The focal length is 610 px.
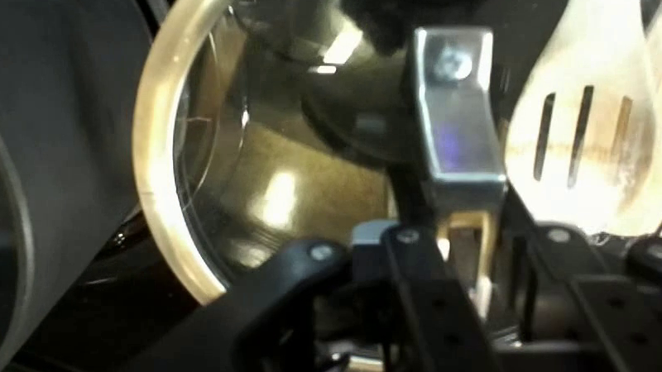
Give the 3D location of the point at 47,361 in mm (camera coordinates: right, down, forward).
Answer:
(-162, 100, 356)

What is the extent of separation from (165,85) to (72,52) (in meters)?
0.044

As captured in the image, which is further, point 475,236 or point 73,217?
point 73,217

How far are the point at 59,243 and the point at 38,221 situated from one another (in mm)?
17

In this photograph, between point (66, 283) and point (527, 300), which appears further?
point (66, 283)

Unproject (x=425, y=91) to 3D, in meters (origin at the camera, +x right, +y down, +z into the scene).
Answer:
(0.024, -0.024, 0.155)

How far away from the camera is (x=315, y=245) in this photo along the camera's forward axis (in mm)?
123

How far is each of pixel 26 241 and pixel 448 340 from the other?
123 mm

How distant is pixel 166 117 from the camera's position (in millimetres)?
171

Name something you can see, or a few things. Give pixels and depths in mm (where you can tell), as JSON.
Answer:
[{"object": "uncovered dark pot", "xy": [67, 45], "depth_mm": 188}, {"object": "glass lid", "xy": [339, 104]}]

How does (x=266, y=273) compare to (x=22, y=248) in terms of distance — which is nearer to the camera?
(x=266, y=273)

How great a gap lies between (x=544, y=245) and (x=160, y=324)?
263 millimetres

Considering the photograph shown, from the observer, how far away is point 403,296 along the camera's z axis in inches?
3.98

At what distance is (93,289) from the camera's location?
0.336 meters

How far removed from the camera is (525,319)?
0.131 meters

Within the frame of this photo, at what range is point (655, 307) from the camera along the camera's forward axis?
0.115 m

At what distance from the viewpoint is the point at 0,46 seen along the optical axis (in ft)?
0.526

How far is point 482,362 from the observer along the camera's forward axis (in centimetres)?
8.4
